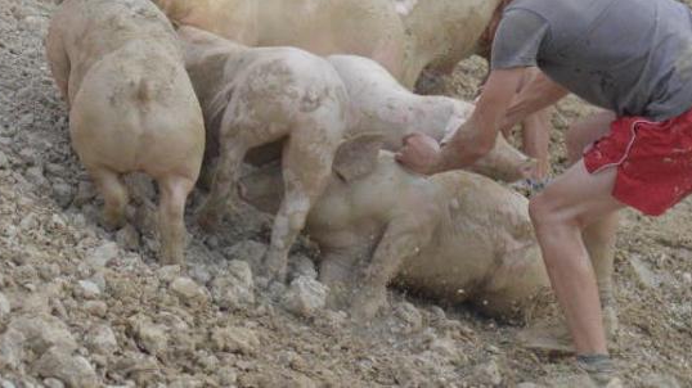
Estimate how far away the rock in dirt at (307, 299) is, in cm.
1273.4
